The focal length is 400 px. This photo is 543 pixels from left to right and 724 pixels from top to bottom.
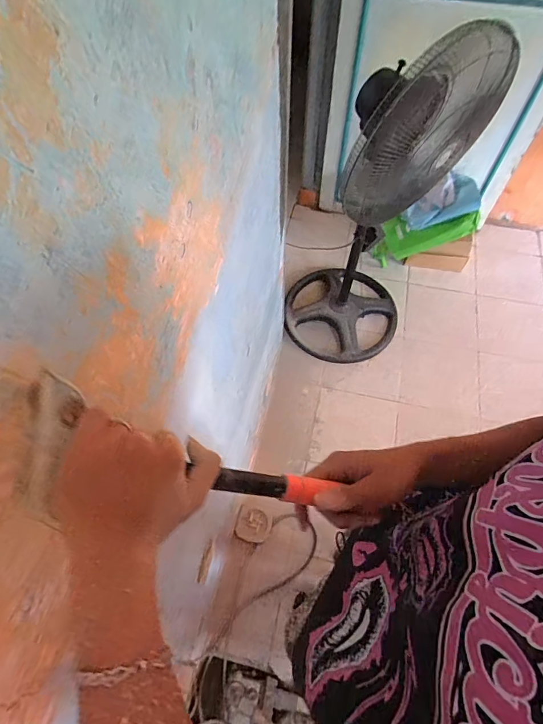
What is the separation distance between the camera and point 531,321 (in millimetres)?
1740

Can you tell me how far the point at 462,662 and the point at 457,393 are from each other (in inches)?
58.28

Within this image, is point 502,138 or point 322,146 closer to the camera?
point 502,138

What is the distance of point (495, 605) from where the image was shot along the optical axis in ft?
0.756

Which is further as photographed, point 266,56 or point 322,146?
point 322,146

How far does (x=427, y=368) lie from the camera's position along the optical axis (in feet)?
5.277

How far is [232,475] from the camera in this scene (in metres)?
0.328

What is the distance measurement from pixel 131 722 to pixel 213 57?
58.0cm

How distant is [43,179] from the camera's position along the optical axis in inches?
9.38

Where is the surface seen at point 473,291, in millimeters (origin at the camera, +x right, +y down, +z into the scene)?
(906, -318, 1805)

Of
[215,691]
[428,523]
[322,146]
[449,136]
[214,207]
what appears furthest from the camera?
[322,146]

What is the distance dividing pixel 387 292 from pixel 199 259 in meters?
1.446

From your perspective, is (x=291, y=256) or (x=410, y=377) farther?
(x=291, y=256)

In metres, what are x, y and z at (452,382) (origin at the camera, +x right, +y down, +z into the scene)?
(0.711, 0.080, 1.587)

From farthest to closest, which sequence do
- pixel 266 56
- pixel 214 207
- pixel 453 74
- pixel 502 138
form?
pixel 502 138, pixel 453 74, pixel 266 56, pixel 214 207

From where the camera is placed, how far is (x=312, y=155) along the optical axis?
6.368 ft

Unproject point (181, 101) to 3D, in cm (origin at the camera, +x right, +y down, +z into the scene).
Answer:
(-8.8, -25.5, 39.4)

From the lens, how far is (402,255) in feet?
5.830

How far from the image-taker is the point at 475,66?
2.640ft

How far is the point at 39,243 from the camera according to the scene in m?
0.246

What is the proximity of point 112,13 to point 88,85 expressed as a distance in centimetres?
5.6

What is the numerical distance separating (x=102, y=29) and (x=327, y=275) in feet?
5.130

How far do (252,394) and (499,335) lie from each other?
1072mm
